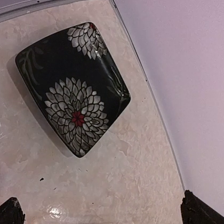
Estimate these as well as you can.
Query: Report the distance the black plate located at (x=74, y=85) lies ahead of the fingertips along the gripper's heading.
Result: About 25 cm, forward only.
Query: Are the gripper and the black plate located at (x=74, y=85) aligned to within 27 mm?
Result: nope
